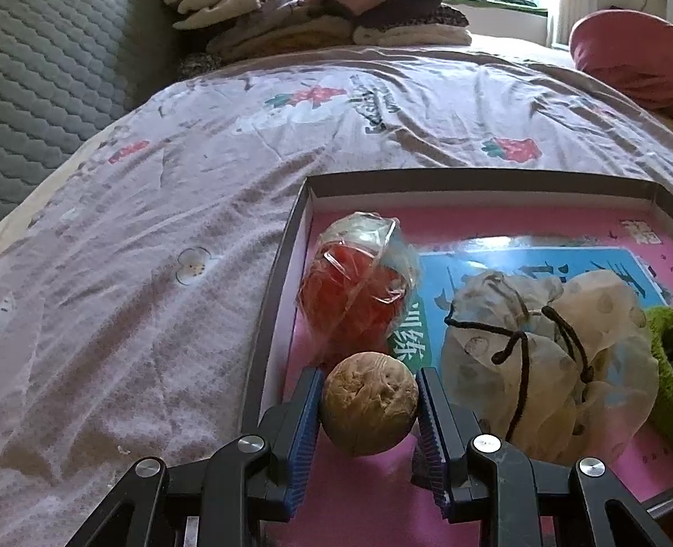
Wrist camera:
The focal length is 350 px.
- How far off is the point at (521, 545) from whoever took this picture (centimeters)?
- Roughly 4 cm
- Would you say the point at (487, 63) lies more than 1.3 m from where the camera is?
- No
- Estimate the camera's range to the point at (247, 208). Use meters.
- Roughly 0.26 m
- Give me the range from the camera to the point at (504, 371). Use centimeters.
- Roughly 10 cm
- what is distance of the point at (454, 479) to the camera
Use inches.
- Roughly 3 in
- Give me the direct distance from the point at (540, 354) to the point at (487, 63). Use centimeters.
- Roughly 72 cm
